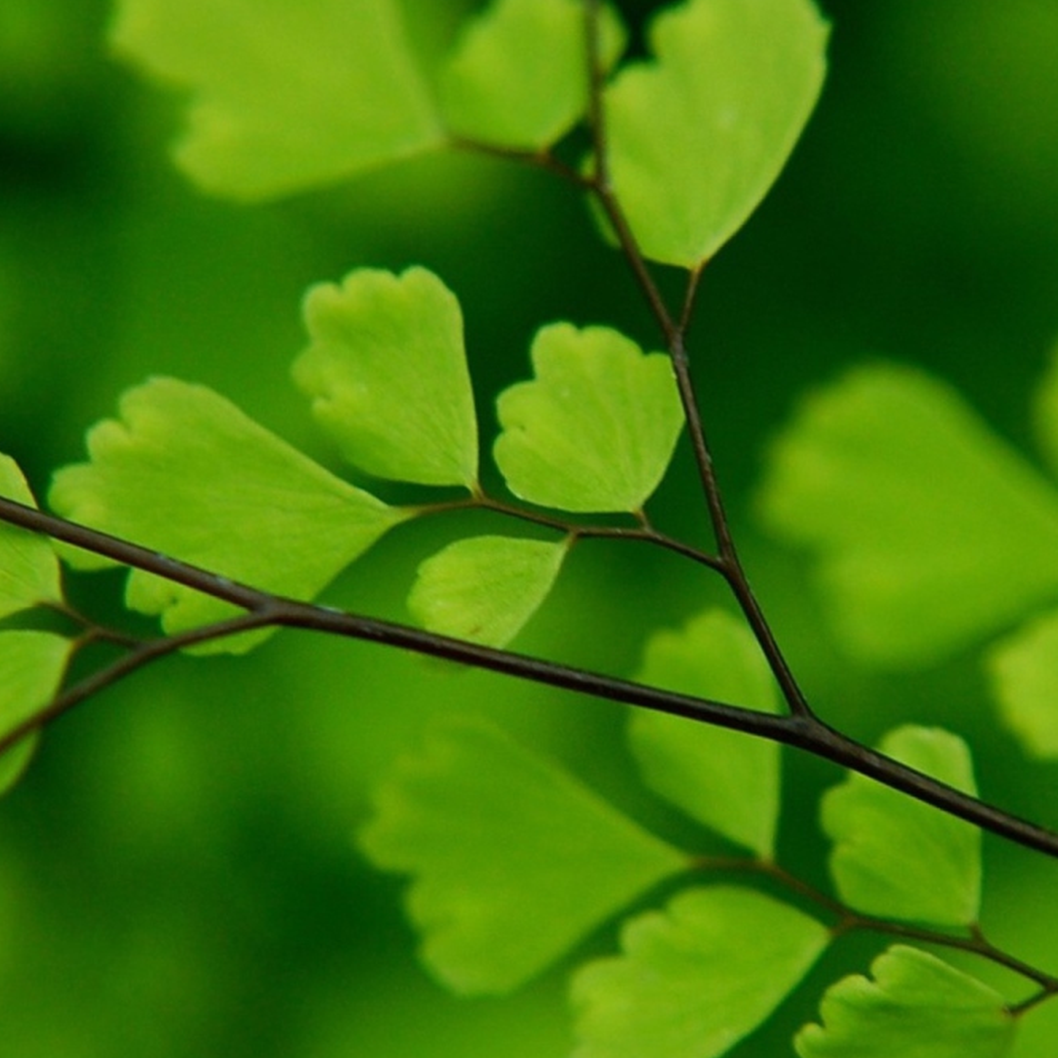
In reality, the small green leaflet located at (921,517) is 1.3 centimeters wide.
